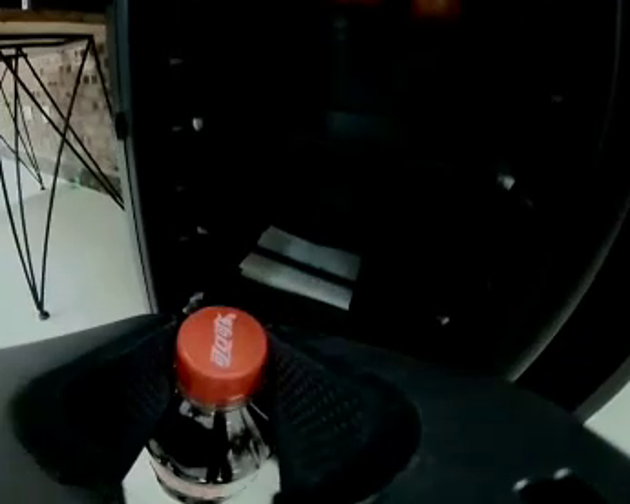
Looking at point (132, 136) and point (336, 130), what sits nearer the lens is point (132, 136).
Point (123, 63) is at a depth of 154 mm.
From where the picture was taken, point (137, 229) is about 259 mm away.
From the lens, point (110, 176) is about 1039 mm away.
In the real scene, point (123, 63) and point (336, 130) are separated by 319 mm, point to point.
